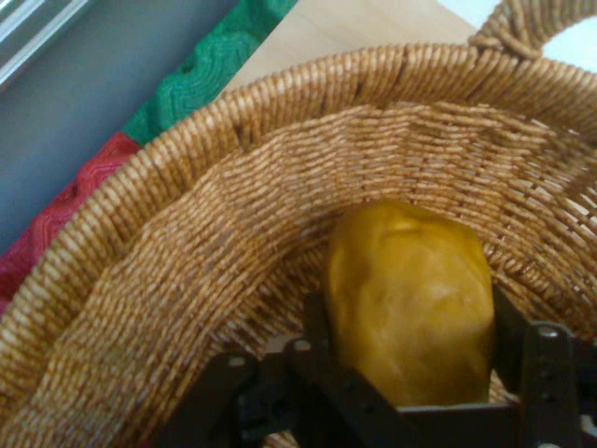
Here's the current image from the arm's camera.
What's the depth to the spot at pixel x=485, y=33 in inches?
7.3 inches
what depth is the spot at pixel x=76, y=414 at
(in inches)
7.2 inches
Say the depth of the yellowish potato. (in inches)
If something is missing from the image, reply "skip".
6.1 inches
